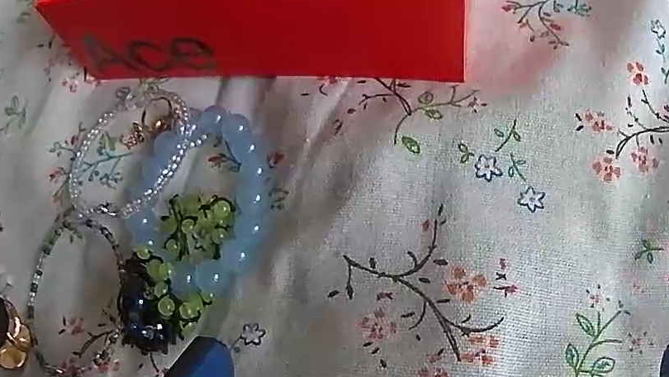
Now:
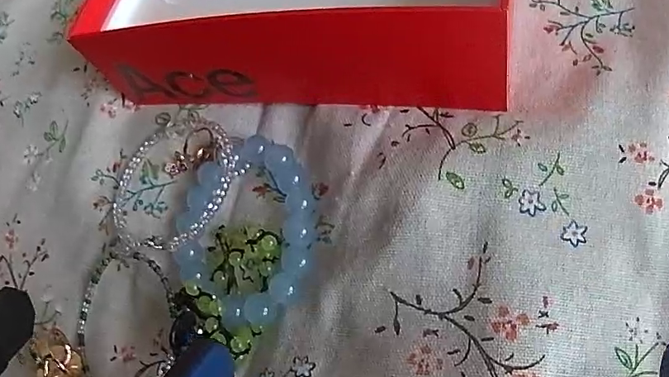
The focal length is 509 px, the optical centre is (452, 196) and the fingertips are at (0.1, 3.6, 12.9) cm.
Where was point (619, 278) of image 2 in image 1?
[578, 244]
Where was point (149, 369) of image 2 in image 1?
[97, 340]
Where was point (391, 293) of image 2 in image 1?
[345, 256]
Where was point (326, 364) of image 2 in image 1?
[277, 330]
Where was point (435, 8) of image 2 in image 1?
out of view
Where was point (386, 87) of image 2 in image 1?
[345, 57]
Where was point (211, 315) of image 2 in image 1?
[160, 279]
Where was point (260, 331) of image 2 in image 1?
[211, 300]
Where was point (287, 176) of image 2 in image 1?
[242, 144]
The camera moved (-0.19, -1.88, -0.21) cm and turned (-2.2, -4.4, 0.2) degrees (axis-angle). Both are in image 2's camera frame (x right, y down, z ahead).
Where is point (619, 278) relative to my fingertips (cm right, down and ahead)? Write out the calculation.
Same point in image 1: (578, 244)
Lens distortion: small
With the camera's turn undone = (578, 244) rotated by (2.2, 4.4, -0.2) degrees = (620, 225)
Shift in y = 225 - 278 = -53 px
Pixels from centre = 225 - 196 = 29 px
Depth = (focal length · move down - pixels from centre · move ahead) / shift = (509 · (-1.88) - 29 · (-0.21)) / (-53) = (-956.92 - (-6.09)) / (-53) = -950.83 / (-53) = 17.9 cm
Right of the camera ≈ 6.1 cm
Down from the camera ≈ 3.0 cm
Offset = (right, down, depth) - fingertips = (6.1, 3.0, 17.9) - (0.1, 3.6, 12.9) = (6.0, -0.6, 5.0) cm
Between the fingers? no
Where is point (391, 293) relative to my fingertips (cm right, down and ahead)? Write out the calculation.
Same point in image 1: (345, 256)
Lens distortion: small
With the camera's turn undone = (345, 256) rotated by (2.2, 4.4, -0.2) degrees = (386, 236)
Shift in y = 236 - 293 = -57 px
Pixels from centre = 236 - 196 = 40 px
Depth = (focal length · move down - pixels from centre · move ahead) / shift = (509 · (-1.88) - 40 · (-0.21)) / (-57) = (-956.92 - (-8.4)) / (-57) = -948.52 / (-57) = 16.6 cm
Right of the camera = (x - centre x) · depth / focal length = (391 - 452) · 16.6 / 509 = -2.0 cm
Down from the camera = (y - centre y) · depth / focal length = (293 - 196) · 16.6 / 509 = 3.2 cm
Offset = (right, down, depth) - fingertips = (-2.0, 3.2, 16.6) - (0.1, 3.6, 12.9) = (-2.1, -0.4, 3.7) cm
Between the fingers? no
